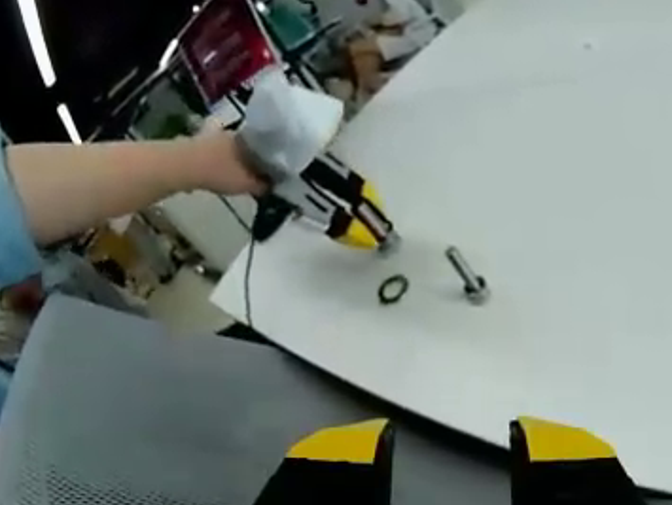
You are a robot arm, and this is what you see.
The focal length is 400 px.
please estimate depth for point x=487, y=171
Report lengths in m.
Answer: ~0.431 m
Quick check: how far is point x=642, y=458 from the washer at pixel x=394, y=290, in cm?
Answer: ~27.8 cm
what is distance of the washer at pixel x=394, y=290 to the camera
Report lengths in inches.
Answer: ~15.7 in
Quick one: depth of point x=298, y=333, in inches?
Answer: ~17.8 in
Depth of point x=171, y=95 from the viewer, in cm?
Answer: ~426.8 cm
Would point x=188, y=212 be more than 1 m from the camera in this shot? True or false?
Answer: True
